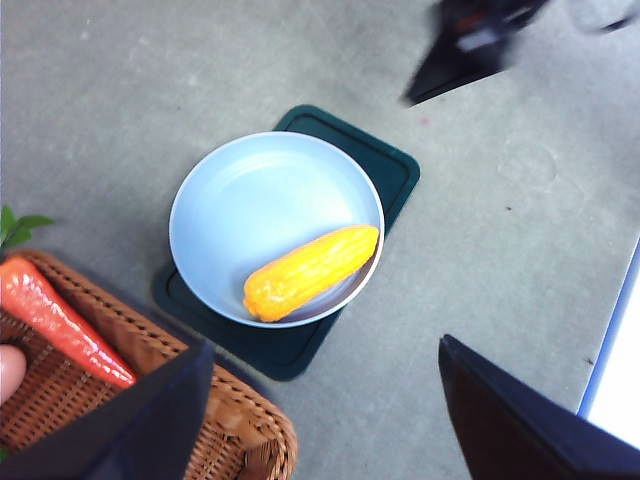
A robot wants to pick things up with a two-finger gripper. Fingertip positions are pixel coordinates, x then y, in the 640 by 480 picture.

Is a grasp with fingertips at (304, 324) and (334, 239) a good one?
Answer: No

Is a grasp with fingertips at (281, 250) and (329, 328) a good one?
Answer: Yes

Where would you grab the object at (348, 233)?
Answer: [[288, 250], [332, 323]]

